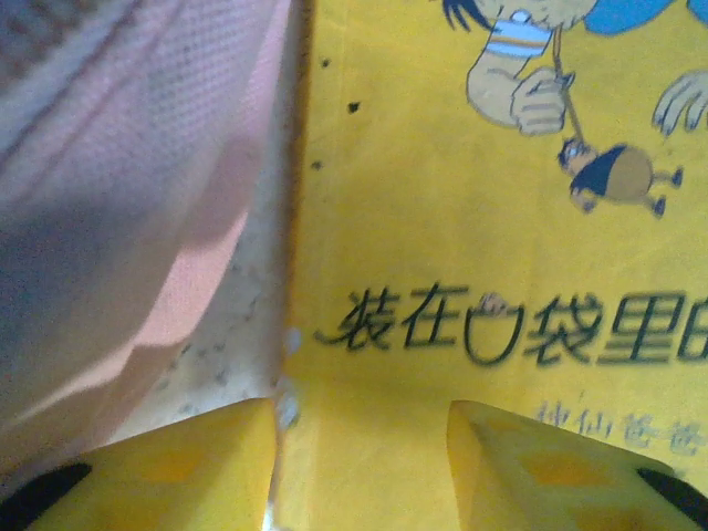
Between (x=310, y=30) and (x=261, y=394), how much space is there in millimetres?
91

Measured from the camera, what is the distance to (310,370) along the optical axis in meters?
0.11

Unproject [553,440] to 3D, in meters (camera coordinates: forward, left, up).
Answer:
(0.071, -0.033, -0.029)

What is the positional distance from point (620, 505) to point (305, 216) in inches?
3.26

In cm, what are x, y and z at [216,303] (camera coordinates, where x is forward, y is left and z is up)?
(10.2, 3.3, -0.9)

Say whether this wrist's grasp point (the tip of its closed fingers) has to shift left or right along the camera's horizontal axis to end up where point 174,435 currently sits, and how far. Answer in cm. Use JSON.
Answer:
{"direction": "left", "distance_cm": 3.2}

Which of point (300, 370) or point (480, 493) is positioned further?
point (300, 370)

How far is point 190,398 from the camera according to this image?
0.10 m

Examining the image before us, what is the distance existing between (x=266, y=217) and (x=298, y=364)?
0.04m

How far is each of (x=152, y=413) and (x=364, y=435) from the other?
0.05m

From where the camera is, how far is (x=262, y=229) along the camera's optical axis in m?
0.10

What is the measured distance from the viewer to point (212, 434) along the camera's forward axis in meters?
0.07

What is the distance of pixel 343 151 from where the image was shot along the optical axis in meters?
0.11

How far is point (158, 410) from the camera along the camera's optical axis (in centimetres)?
10.0

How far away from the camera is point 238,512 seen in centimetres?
7.0

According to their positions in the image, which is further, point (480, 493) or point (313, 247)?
point (313, 247)

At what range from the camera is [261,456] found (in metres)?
0.08

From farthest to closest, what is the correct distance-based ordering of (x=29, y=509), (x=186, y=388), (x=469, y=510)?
(x=186, y=388) → (x=469, y=510) → (x=29, y=509)

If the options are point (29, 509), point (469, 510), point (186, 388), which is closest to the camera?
point (29, 509)

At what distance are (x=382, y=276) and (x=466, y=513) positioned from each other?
54 mm

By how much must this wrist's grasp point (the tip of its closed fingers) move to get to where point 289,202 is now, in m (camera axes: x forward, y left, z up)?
(0.014, 0.017, 0.050)

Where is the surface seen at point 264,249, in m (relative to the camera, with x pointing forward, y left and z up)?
(0.105, 0.022, 0.004)

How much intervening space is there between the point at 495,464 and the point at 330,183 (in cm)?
7.2

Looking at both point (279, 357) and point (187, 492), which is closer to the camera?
point (187, 492)

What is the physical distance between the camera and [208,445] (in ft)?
0.23

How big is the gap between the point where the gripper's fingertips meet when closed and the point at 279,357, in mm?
28
